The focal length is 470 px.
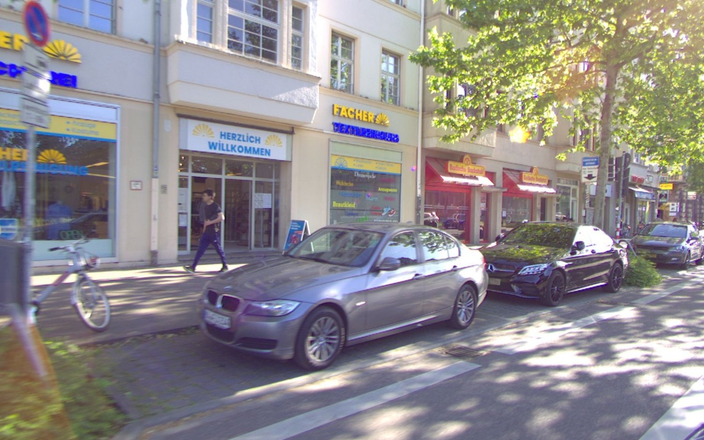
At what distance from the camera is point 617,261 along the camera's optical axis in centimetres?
1048

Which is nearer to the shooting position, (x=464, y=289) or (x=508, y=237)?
(x=464, y=289)

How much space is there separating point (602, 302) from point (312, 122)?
8.65 meters

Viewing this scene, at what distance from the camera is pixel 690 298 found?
968 cm

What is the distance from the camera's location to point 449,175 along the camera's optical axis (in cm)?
1918

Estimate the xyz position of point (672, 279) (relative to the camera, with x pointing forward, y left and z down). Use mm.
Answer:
(12447, -8063, 1463)

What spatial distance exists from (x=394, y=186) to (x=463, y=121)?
122 inches

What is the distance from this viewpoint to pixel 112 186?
33.0 feet

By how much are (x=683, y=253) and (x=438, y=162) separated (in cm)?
815

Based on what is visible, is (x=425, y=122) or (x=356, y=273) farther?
(x=425, y=122)

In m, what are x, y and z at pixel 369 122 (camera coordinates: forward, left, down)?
(15.50, -0.56, -3.12)

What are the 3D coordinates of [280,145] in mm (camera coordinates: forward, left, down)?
(13053, 2018, -2039)

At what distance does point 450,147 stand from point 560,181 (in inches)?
429

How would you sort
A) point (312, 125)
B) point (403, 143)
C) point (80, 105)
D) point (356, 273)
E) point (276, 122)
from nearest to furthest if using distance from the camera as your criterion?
point (356, 273)
point (80, 105)
point (276, 122)
point (312, 125)
point (403, 143)

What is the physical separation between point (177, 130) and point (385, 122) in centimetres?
742

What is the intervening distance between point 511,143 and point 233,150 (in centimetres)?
1330

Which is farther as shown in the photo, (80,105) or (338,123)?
(338,123)

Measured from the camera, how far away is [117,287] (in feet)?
25.5

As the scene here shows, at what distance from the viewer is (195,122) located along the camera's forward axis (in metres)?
11.2

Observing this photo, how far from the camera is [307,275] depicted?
191 inches

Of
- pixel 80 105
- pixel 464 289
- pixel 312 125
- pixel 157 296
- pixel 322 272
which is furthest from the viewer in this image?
pixel 312 125

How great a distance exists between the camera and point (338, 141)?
47.5ft

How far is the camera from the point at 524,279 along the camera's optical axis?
329 inches
